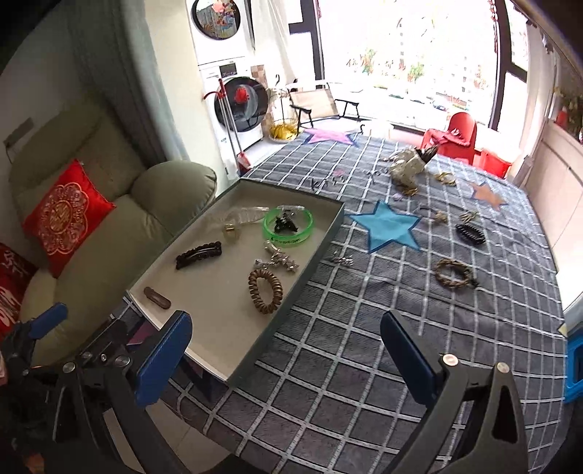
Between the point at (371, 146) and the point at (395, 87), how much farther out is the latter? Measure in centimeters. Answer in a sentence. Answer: Compared with the point at (371, 146), the point at (395, 87) is farther from the lens by 92.4 cm.
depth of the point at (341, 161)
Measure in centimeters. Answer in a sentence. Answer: The distance between the lens and the point at (341, 161) is 48.7 cm.
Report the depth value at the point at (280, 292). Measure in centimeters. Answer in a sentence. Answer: The depth of the point at (280, 292) is 25.4 cm.
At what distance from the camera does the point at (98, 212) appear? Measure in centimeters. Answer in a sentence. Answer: The camera sees the point at (98, 212) at a depth of 64.5 cm.
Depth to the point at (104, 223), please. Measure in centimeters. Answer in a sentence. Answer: The depth of the point at (104, 223) is 61.7 cm.
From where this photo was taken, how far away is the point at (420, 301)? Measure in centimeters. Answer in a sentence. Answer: The point at (420, 301) has a depth from the camera of 23.8 cm.
